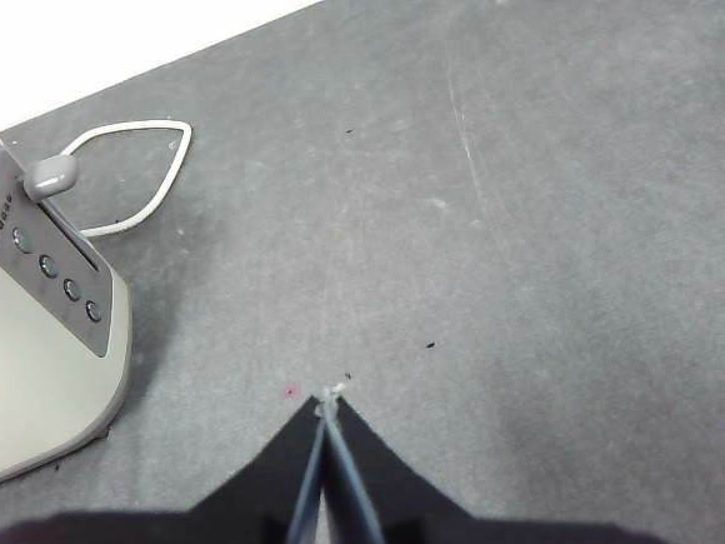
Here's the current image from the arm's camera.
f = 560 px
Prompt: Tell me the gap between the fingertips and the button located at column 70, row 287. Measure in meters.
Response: 0.247

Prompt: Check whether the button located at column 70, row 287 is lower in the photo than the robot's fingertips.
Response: no

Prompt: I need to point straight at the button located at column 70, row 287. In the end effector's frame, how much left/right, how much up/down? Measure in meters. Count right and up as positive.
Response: -0.151, -0.039

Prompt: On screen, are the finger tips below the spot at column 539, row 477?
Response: no

